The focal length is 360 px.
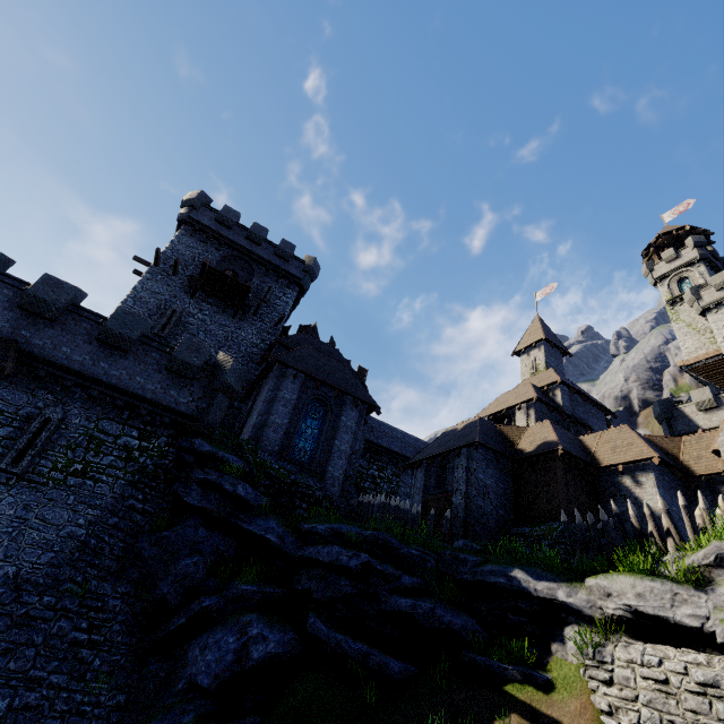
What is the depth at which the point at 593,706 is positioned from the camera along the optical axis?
361 inches

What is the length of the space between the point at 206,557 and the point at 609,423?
8380cm

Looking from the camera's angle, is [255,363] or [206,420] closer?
[206,420]

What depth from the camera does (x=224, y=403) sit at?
17781 millimetres

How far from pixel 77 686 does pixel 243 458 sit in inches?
336

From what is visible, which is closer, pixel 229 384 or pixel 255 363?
pixel 229 384

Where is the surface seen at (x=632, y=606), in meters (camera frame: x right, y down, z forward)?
(7.13, 6.45, 9.53)

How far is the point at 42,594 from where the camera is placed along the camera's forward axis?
1226 cm

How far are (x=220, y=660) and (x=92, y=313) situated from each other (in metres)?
14.8

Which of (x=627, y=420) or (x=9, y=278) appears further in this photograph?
(x=627, y=420)

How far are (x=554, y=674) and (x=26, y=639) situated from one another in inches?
635

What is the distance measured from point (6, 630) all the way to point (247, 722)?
26.7 feet

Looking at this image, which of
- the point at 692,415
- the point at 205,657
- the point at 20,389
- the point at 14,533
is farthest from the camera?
the point at 692,415

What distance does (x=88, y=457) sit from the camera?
14.5 m

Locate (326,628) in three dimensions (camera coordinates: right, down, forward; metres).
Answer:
(-1.18, 8.83, 12.00)

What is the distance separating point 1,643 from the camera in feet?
36.8

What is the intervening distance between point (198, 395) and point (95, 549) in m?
6.88

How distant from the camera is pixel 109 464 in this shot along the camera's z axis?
1474 centimetres

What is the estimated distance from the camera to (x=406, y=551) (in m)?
13.6

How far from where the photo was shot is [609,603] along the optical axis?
10109mm

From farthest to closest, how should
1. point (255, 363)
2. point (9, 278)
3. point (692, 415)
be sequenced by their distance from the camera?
point (692, 415)
point (255, 363)
point (9, 278)

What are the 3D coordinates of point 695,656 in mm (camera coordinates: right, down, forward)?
(7722, 6830, 8391)

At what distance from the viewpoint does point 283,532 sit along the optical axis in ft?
48.0
